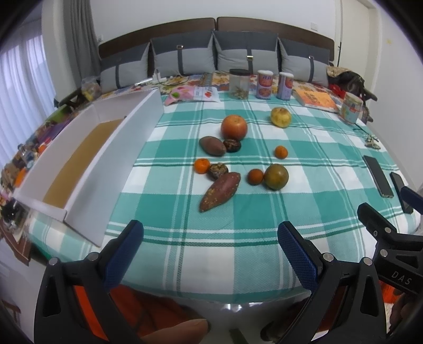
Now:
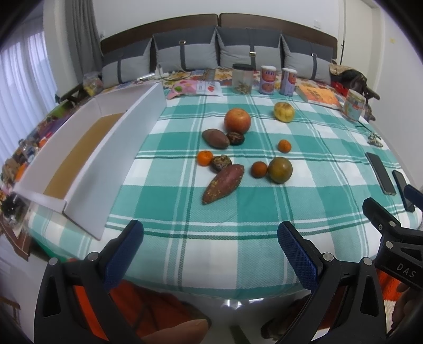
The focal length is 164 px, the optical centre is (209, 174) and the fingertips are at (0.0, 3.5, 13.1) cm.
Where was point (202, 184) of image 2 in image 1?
[199, 192]
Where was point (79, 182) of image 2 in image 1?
[79, 191]
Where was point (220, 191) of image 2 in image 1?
[216, 199]
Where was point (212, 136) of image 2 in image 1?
[209, 144]
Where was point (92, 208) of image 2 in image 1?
[92, 216]
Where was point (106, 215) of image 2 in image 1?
[106, 223]
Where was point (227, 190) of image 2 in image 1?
[223, 198]
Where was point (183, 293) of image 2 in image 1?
[182, 298]
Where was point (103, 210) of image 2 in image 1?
[103, 218]
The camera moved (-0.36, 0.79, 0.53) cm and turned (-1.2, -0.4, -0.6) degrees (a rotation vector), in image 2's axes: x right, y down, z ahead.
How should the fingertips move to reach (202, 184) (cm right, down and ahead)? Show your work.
Same point in image 1: (199, 192)
Lens distortion: small
With the camera's turn undone = (199, 192) rotated by (1.2, 0.4, 0.6) degrees = (200, 188)
Parallax in y = 188 - 184 = 4 px, too small to triangulate
Estimated depth ≈ 30.2 cm
Right of the camera = (x - centre x) * depth / focal length = (202 - 209) * 30.2 / 164 = -1.3 cm
Down from the camera = (y - centre y) * depth / focal length = (184 - 174) * 30.2 / 164 = 1.8 cm
Offset = (right, down, depth) - fingertips = (-1.3, 1.8, 30.2) - (0.0, 3.5, 13.1) = (-1.3, -1.7, 17.1) cm
Between the fingers? no
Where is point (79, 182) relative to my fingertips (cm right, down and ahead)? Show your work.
Same point in image 1: (79, 191)
Lens distortion: too large to triangulate
Estimated depth ≈ 18.7 cm
Right of the camera ≈ -19.3 cm
Down from the camera ≈ 1.2 cm
Offset = (right, down, depth) - fingertips = (-19.3, 1.2, 18.7) - (0.0, 3.5, 13.1) = (-19.3, -2.3, 5.6) cm
Between the fingers? no
